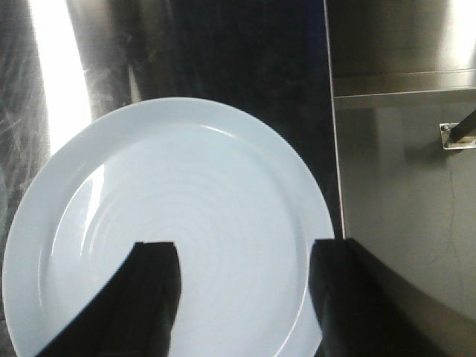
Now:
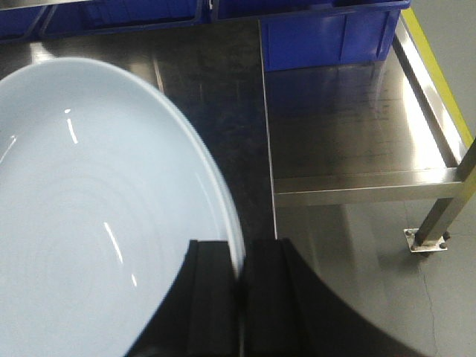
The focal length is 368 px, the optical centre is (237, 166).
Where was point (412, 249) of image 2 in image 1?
[445, 146]
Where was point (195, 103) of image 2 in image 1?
[223, 40]
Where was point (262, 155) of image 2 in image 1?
[327, 135]
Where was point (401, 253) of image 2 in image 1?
[429, 146]
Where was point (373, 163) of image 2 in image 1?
[424, 59]
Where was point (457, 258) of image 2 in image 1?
out of view
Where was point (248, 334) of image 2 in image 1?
on the gripper
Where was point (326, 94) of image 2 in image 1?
out of view
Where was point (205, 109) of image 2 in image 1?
[238, 51]
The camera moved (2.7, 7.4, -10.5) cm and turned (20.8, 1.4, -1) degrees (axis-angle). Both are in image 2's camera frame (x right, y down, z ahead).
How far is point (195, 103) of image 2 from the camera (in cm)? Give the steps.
Match in image 1: (223, 40)
Lens distortion: small
Without the rotation = (223, 40) rotated by (-20.8, -1.4, 1) degrees = (216, 178)
Shift in y = 178 - 103 = 75 px
Pixels from centre = 178 - 166 = 12 px
Depth = (focal length × move down - pixels from centre × move ahead) / shift = (368 × 7.4 - 12 × (-10.5)) / 75 = (2723.2 - (-126)) / 75 = 2849.2 / 75 = 38.0 cm
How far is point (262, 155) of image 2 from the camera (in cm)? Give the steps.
Match in image 1: (327, 135)
Lens distortion: small
Without the rotation = (327, 135) rotated by (-20.8, -1.4, 1) degrees = (320, 273)
Shift in y = 273 - 155 = 118 px
Pixels from centre = 273 - 166 = 107 px
Depth = (focal length × move down - pixels from centre × move ahead) / shift = (368 × 7.4 - 107 × (-10.5)) / 118 = (2723.2 - (-1123.5)) / 118 = 3846.7 / 118 = 32.6 cm
